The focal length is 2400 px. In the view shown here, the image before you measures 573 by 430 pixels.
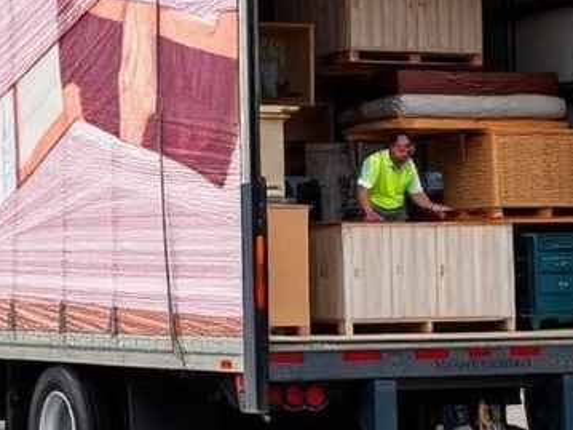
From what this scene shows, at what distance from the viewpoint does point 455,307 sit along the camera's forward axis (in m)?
13.1

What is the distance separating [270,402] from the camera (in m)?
12.1

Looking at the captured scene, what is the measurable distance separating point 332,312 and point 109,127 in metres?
1.67

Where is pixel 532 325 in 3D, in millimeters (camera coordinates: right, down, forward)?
(1392, 624, 13741)

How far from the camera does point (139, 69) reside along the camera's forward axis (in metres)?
13.0

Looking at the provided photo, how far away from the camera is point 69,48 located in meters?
13.7

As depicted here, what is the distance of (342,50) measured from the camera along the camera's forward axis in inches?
538

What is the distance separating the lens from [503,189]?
13.5 m

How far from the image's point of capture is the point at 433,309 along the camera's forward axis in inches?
512

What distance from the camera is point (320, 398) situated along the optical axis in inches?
483

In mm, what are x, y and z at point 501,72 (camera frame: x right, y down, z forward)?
(1265, -836, 14179)

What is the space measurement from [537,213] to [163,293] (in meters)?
2.29

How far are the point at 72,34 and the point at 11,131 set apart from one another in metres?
1.03

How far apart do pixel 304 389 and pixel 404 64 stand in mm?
2484

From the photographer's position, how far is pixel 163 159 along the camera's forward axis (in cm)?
1275

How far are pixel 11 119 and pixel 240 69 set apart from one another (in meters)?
2.85

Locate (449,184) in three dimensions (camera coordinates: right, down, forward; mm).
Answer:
(946, -177, 14038)

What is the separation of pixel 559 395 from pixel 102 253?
2.63 m
